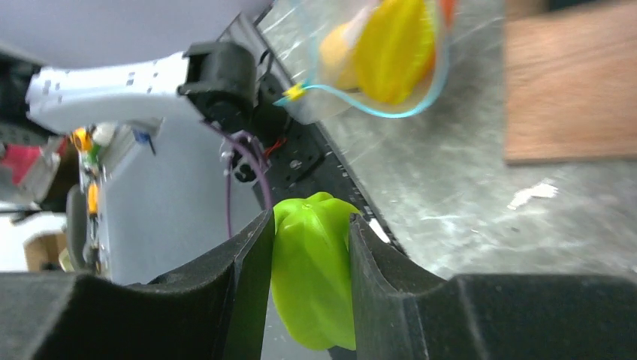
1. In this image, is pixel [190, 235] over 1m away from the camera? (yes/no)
no
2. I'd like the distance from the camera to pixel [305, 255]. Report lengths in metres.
about 0.136m
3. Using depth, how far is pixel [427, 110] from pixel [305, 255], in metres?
about 0.267m
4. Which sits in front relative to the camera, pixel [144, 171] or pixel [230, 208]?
pixel [230, 208]
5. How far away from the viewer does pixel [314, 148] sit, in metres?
about 0.413m
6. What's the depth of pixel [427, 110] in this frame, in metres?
about 0.350m
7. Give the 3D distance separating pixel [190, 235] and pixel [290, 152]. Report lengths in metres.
about 0.227m
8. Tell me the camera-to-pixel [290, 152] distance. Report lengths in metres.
about 0.436m
